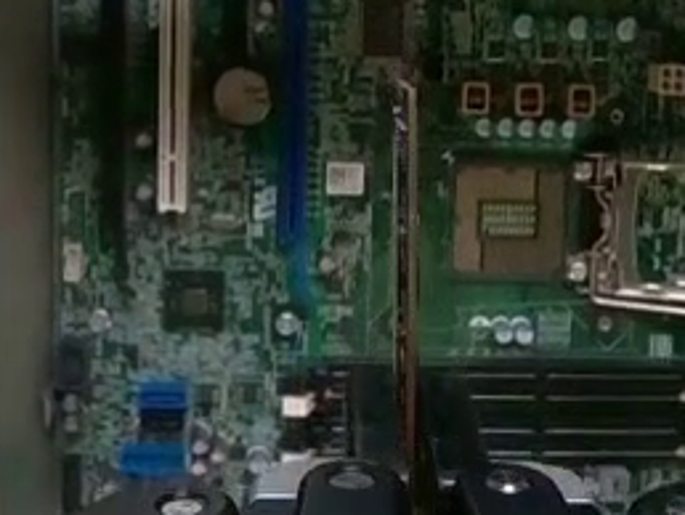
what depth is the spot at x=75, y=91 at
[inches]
Roughly 14.0 in from the viewpoint.
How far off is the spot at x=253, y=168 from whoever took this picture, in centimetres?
Estimated at 36.7 cm.
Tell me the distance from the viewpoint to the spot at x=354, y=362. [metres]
Depth: 0.382 m.
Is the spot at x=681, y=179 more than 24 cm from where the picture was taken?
yep
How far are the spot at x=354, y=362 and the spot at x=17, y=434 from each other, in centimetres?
roughly 11.6 cm
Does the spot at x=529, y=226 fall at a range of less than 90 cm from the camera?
yep
